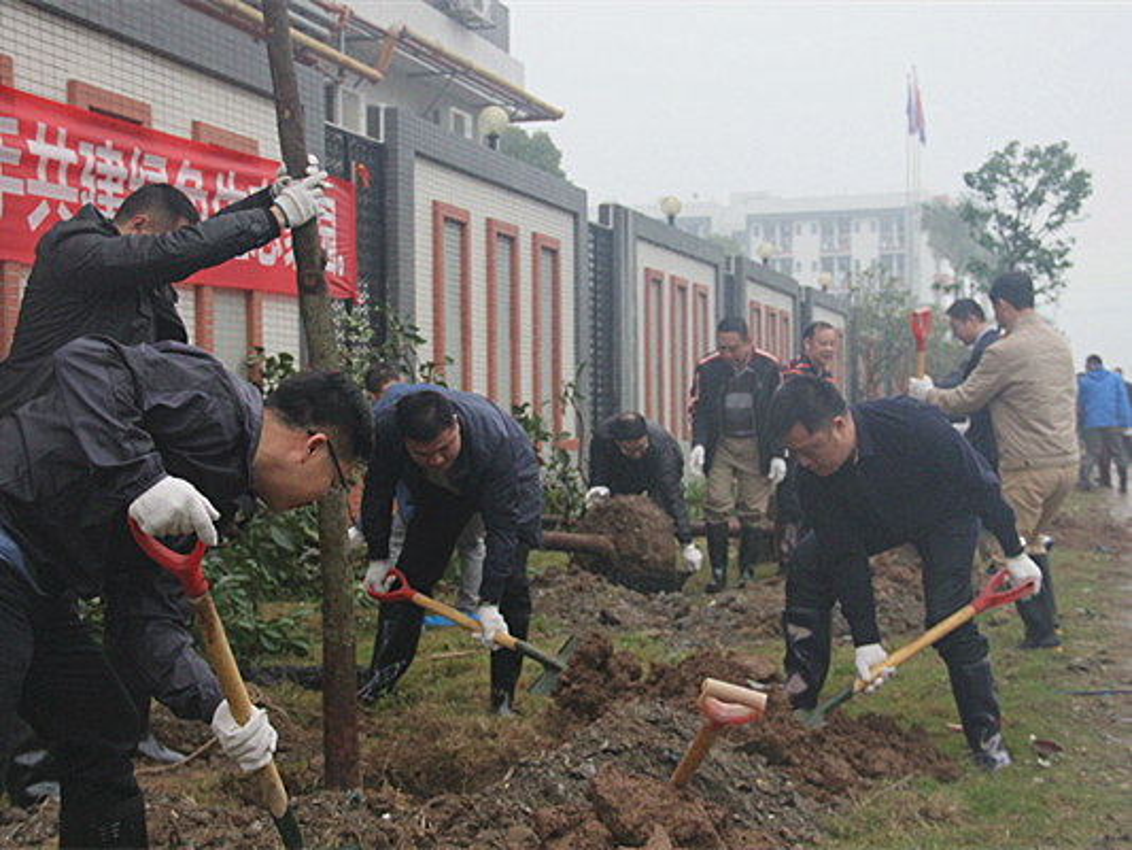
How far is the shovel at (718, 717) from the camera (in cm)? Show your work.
Opposite edges: (718, 679), (682, 789)
Real span ≈ 32.4 cm
Span in pixels = sqrt((718 - 682)^2 + (789 - 679)^2) = 116 px
Focal length ≈ 1020 px
Depth = focal length * real span / span in pixels = 1020 * 32.4 / 116 = 284.9 cm
